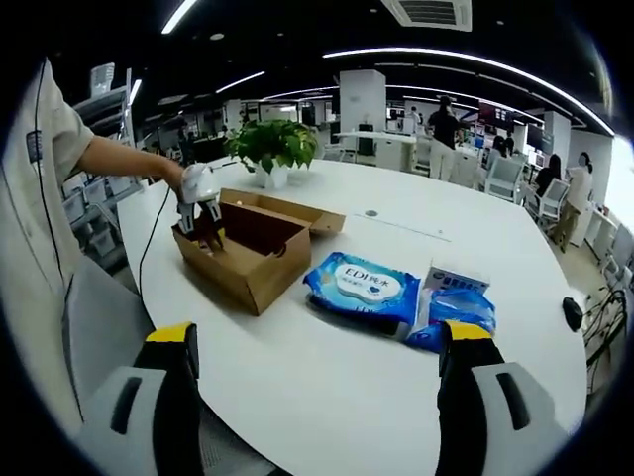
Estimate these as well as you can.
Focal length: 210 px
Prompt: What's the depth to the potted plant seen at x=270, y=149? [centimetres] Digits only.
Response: 71.9

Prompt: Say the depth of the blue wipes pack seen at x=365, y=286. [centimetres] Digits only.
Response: 30.6

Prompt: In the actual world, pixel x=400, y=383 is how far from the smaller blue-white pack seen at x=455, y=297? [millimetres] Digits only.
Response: 141

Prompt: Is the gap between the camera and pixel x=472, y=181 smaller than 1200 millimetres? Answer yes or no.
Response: no

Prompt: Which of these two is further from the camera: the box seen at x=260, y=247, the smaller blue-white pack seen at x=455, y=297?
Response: box

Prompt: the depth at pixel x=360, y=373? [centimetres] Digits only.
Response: 22.4

